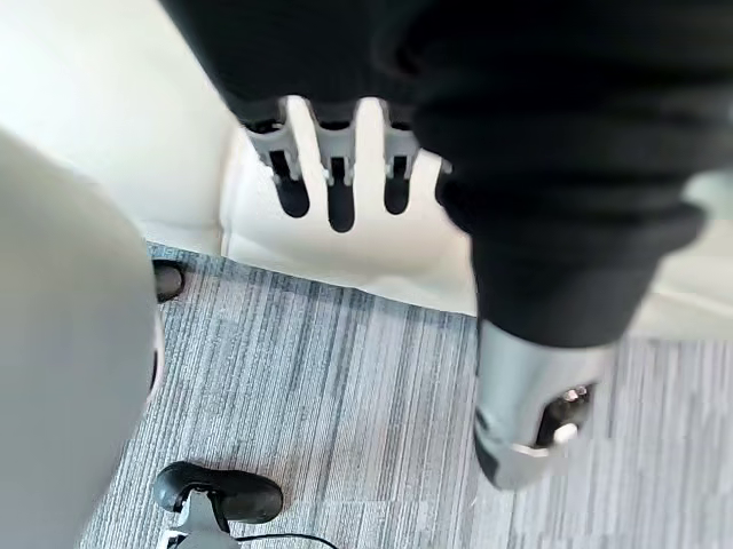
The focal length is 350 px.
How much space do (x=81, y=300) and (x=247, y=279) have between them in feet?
1.465

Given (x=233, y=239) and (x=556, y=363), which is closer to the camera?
(x=556, y=363)

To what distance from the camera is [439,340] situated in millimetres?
697

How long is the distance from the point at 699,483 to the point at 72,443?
143.7 cm

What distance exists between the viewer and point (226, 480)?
53.7cm

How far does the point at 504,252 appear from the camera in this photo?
62 millimetres

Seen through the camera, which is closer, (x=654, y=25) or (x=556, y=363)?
(x=654, y=25)

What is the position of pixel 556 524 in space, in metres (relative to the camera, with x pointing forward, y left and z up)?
(0.783, -0.396, -0.533)

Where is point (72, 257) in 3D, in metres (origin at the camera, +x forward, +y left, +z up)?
(0.134, 0.115, 0.010)

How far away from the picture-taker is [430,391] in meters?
0.683

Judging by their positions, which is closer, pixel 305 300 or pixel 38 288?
pixel 38 288

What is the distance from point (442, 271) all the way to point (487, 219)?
29.0 cm

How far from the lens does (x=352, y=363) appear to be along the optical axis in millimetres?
625

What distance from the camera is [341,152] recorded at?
0.157 m

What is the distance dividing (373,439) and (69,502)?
1.769ft

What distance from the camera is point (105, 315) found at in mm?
148

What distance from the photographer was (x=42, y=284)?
0.122m

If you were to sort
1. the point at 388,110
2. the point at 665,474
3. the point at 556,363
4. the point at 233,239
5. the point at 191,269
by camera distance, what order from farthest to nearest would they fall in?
1. the point at 665,474
2. the point at 191,269
3. the point at 233,239
4. the point at 388,110
5. the point at 556,363

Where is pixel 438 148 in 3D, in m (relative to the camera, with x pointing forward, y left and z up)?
(0.062, -0.011, 0.024)

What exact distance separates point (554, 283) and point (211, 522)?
0.589 metres

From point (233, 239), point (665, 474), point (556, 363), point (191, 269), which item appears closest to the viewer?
point (556, 363)

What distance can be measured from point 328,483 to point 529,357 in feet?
2.067

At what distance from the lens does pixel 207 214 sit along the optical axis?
0.281 meters
